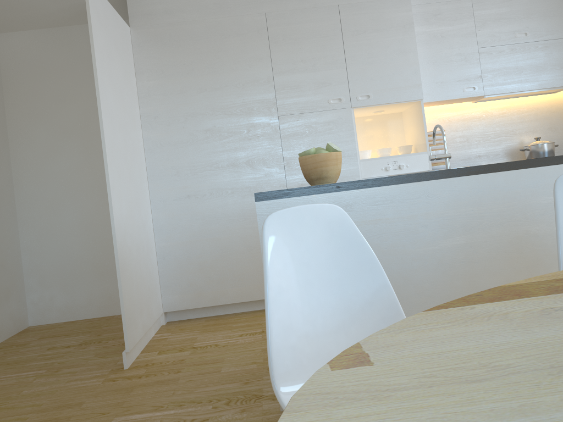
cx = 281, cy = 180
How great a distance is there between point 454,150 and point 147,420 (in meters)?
3.54

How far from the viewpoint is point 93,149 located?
14.7 feet

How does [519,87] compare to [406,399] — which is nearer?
[406,399]

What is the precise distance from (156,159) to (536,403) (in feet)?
12.1

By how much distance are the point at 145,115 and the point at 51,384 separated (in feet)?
6.71

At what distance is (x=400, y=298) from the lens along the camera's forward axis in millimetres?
2129

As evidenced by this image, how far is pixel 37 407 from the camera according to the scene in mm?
2482

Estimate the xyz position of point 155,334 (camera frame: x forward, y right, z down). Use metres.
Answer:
(3.60, -0.93, 1.15)

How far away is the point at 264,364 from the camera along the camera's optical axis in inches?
107

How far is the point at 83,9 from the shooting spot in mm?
4177

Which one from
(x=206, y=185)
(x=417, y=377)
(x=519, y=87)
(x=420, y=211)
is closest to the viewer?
(x=417, y=377)

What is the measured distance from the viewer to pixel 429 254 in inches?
84.2

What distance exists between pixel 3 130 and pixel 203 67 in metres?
1.99

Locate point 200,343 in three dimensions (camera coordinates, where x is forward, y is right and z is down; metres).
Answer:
(3.24, -0.54, 1.09)

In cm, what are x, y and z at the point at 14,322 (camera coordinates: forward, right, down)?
(419, -230, 122)

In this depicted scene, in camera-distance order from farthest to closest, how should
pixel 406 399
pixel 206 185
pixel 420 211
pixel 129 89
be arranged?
pixel 206 185, pixel 129 89, pixel 420 211, pixel 406 399

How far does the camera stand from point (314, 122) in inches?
155

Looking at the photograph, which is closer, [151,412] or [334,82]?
[151,412]

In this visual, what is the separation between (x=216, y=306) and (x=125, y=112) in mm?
1700

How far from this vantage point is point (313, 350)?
3.75ft

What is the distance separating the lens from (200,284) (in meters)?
3.88

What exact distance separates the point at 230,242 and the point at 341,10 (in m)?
2.09

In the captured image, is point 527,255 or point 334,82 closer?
point 527,255
